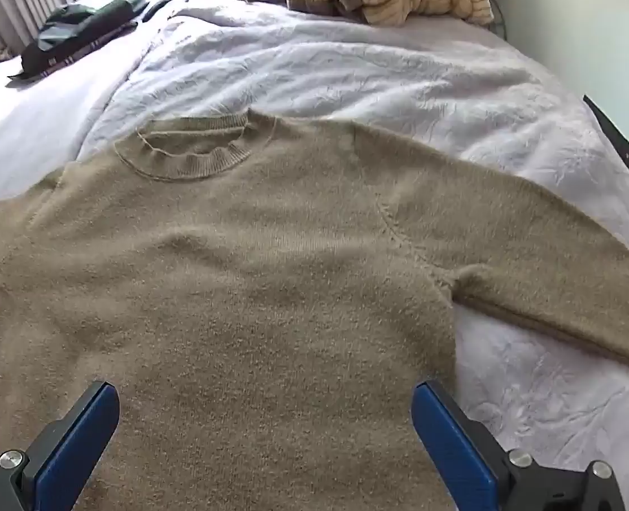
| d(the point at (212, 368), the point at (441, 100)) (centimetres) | 35.5 |
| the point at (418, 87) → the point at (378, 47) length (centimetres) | 9.5 |
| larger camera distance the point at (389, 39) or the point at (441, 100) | point at (389, 39) |
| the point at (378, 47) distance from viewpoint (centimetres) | 39.3 |
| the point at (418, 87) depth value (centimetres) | 35.5 |
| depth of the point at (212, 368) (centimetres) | 19.5 |
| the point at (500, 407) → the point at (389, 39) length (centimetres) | 48.6 |
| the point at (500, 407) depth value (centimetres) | 17.5 |
